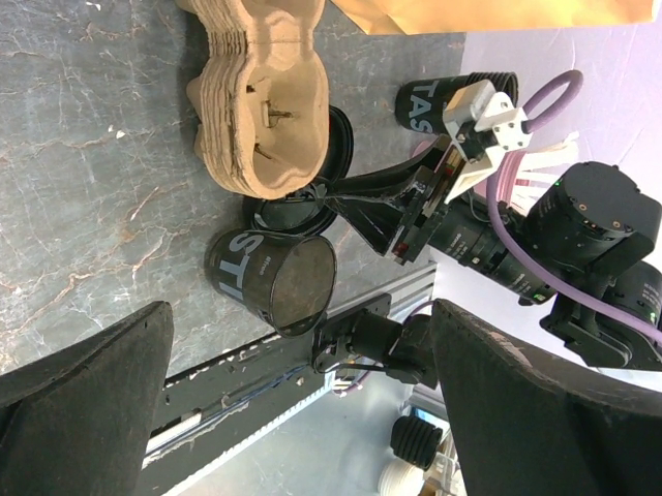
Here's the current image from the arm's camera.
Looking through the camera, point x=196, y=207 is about 14.6 inches away.
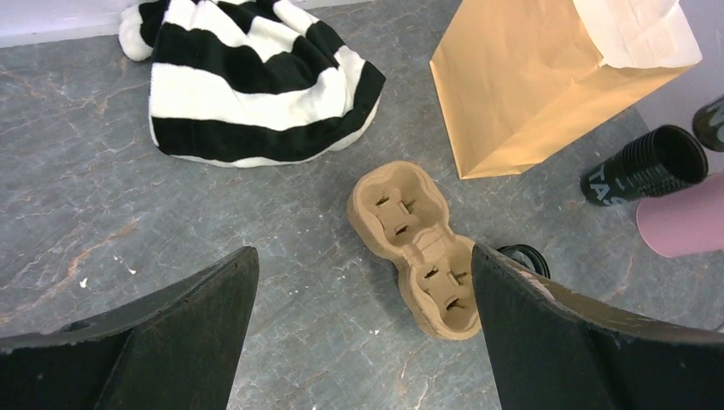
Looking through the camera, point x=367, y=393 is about 17.0 inches away.
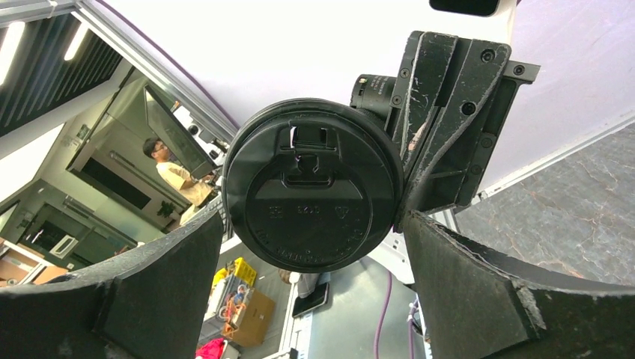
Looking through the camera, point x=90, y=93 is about 176.3 inches away.
